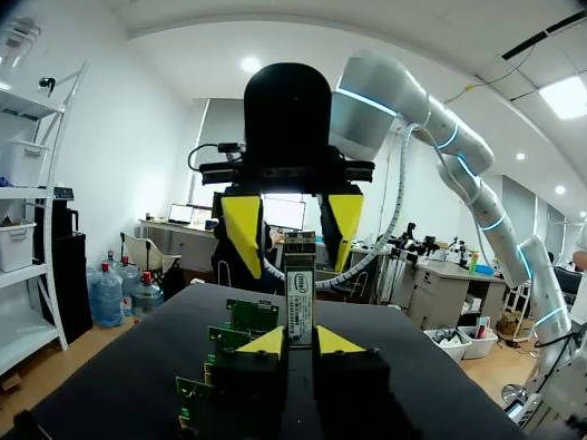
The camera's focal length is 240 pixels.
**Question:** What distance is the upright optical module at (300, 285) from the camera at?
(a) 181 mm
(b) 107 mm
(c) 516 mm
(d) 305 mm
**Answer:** (b)

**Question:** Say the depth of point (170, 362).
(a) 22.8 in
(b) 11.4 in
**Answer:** (b)

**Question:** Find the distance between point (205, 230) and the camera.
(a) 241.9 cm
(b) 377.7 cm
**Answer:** (a)

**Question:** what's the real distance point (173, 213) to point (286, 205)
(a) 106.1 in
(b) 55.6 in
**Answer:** (b)

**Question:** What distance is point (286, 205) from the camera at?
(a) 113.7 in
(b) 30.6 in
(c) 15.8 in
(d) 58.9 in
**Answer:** (a)

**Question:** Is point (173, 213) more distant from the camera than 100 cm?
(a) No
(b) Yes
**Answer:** (b)

